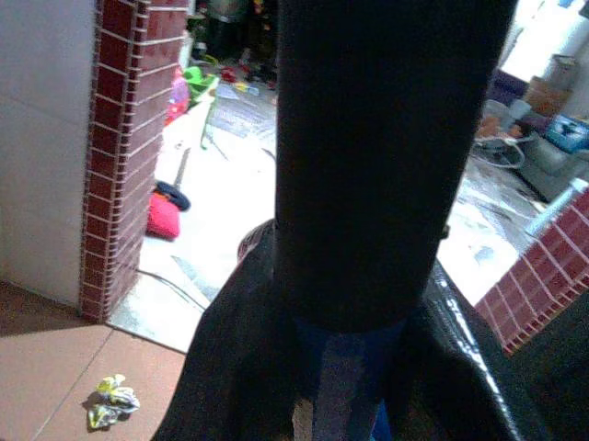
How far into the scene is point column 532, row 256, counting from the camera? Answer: 789 mm.
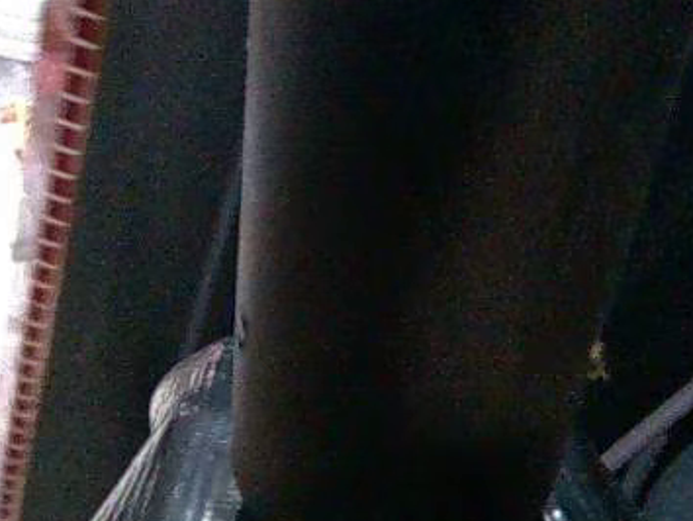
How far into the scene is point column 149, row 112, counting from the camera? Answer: 517 mm.
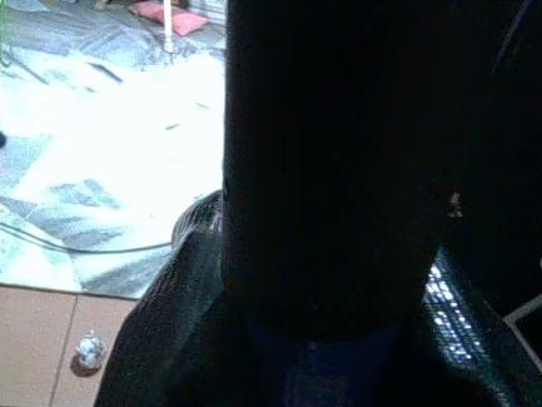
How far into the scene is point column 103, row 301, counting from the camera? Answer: 1072 mm.
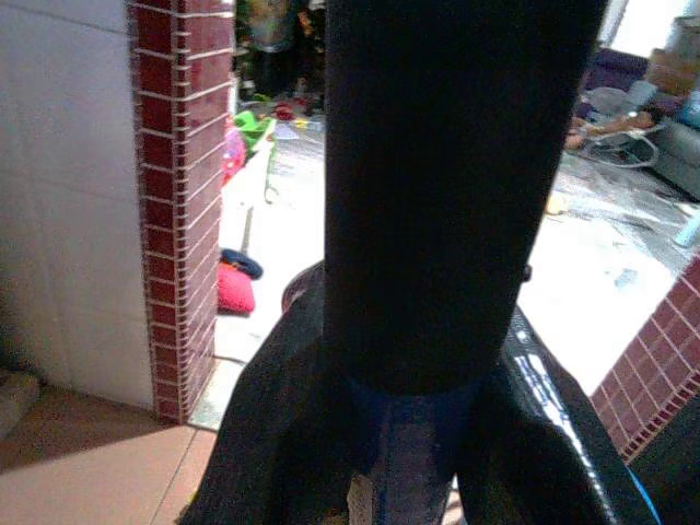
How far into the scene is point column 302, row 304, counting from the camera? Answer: 71 mm.
